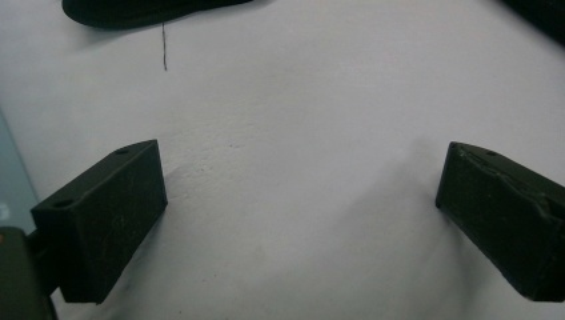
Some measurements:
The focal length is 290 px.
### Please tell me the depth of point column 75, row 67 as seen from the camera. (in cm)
~11.9 cm.

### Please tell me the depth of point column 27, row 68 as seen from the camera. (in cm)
~11.9 cm.

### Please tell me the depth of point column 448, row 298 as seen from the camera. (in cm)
~8.8 cm.

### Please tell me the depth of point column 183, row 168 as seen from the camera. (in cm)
~10.3 cm.

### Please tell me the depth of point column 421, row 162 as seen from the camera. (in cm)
~10.6 cm.

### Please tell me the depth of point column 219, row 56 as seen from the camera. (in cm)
~12.3 cm.

